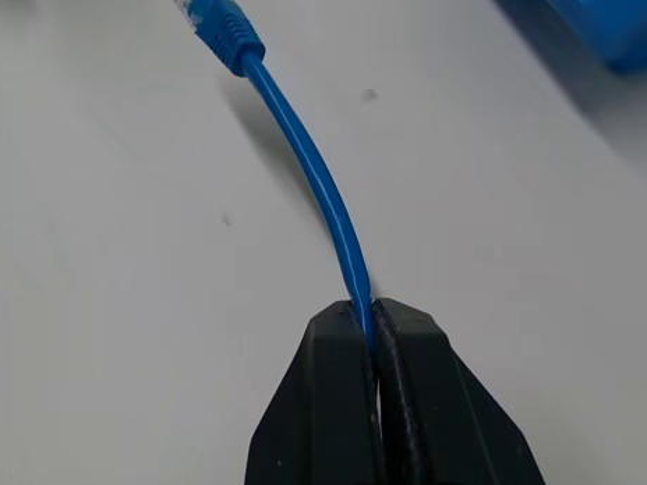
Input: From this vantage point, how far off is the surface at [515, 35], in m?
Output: Its depth is about 0.200m.
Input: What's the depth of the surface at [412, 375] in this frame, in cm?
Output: The camera is 7.2cm from the surface at [412, 375].
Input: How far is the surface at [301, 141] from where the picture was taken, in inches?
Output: About 4.6in.
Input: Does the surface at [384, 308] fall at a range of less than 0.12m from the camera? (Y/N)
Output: Y
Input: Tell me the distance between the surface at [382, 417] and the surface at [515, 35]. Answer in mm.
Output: About 169mm apart.
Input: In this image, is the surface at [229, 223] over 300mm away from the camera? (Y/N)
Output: N
